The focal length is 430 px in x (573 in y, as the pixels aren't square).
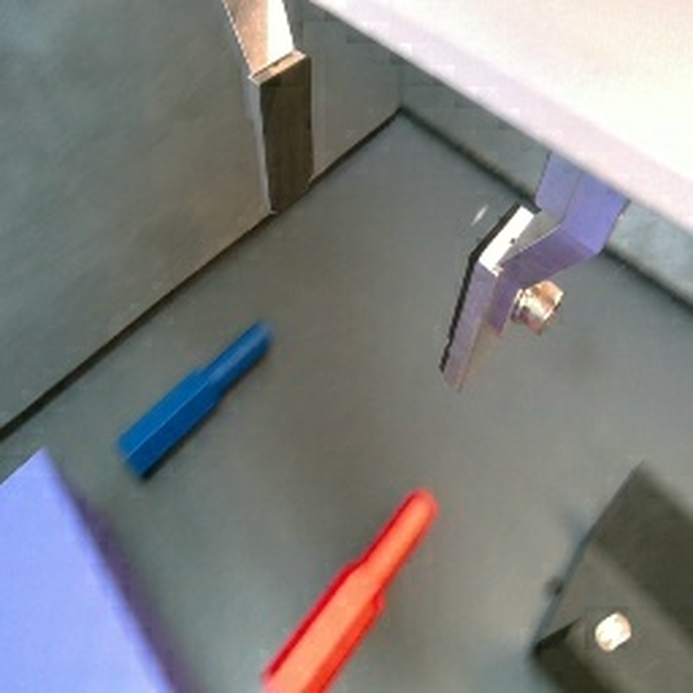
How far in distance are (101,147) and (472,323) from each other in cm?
26.0

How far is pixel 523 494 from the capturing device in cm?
24.3

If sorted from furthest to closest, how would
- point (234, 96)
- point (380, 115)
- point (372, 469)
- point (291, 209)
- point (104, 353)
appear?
1. point (380, 115)
2. point (291, 209)
3. point (234, 96)
4. point (104, 353)
5. point (372, 469)

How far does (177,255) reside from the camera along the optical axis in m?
0.301

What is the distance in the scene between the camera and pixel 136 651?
0.157 metres

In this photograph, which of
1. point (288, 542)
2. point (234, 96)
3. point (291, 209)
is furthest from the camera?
point (291, 209)

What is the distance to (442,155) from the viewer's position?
38.8 cm

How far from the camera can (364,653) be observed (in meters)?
0.205

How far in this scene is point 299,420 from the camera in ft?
0.864

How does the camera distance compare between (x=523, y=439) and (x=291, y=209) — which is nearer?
(x=523, y=439)

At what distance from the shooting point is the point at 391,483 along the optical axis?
246 millimetres

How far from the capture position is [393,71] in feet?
1.326

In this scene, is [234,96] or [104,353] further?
[234,96]

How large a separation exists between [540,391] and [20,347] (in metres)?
0.324

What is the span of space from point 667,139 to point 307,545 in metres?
0.209

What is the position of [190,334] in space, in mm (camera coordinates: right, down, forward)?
(-102, -8, 292)

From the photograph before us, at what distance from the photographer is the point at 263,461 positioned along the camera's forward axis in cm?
25.1

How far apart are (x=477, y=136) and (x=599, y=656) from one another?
318 mm

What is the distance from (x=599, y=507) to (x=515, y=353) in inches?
3.41

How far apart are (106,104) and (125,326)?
0.356 feet

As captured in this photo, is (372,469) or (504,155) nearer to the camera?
(372,469)

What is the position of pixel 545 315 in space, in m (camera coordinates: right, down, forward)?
(0.056, -0.007, 0.115)

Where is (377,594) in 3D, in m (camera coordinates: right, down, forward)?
(0.019, 0.089, 0.204)
